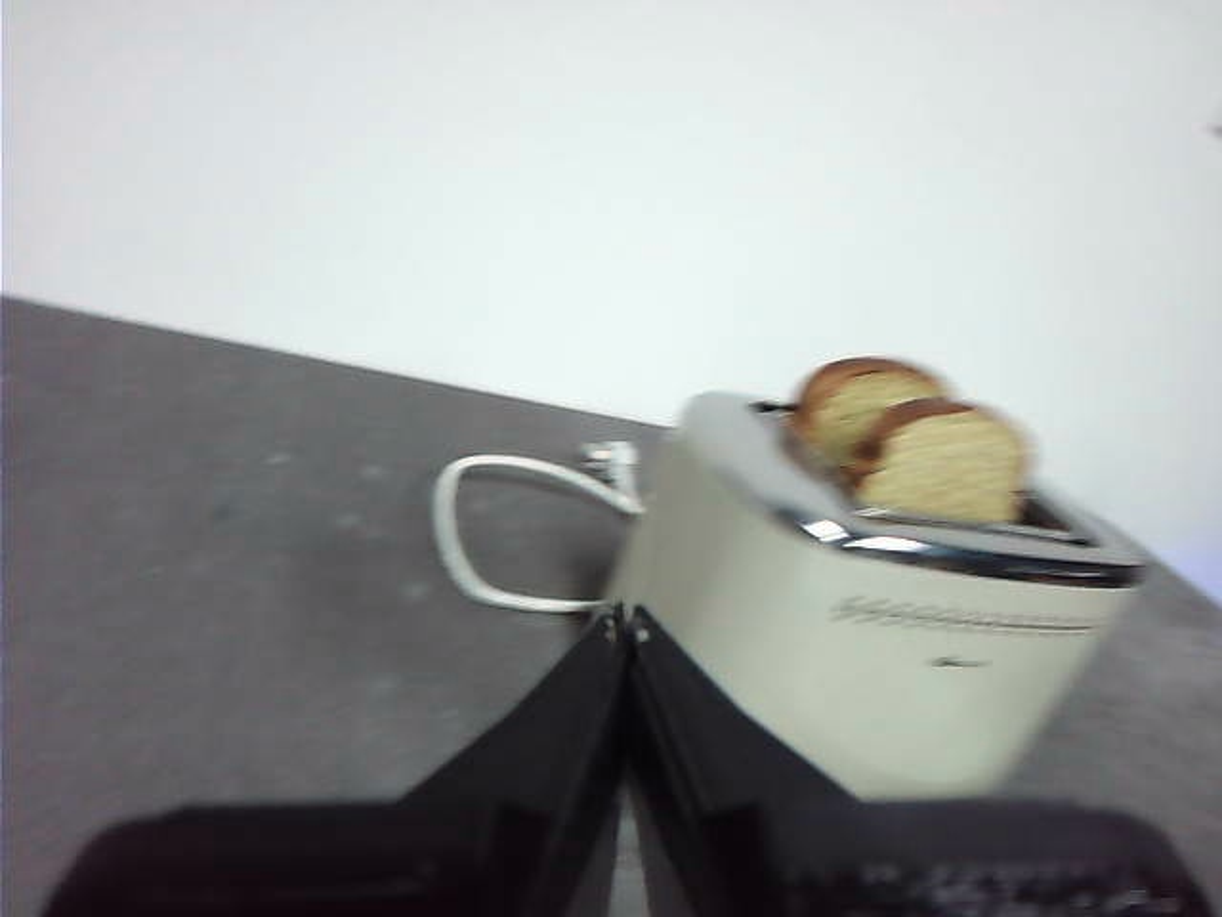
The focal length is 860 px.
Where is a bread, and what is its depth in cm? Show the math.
Pixel: (940, 465)
Edge pixels: (855, 447), (1023, 469)
Size in the image = sqrt((1023 - 855)^2 + (469 - 447)^2) = 169 px
Physical size ≈ 9.0 cm
Distance = focal length * physical size / size in the image = 860 * 9.0 / 169 = 45.8 cm
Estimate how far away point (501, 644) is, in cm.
52.5
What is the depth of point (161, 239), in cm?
73.2
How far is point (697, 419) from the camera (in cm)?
43.9
